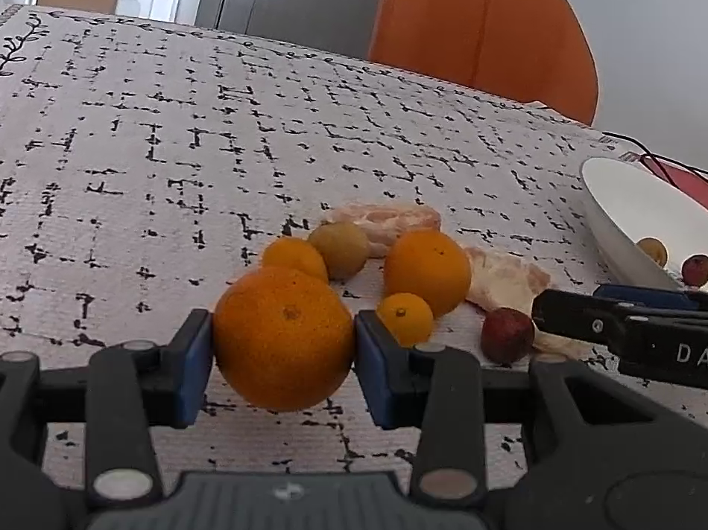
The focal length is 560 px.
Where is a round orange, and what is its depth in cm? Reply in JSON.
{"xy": [282, 327], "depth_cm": 13.2}
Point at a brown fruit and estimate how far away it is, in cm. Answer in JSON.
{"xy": [509, 333], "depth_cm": 21.5}
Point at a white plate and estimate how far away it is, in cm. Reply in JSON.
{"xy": [629, 202], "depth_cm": 38.5}
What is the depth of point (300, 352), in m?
0.130
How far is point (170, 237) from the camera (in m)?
0.231
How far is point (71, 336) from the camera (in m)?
0.172
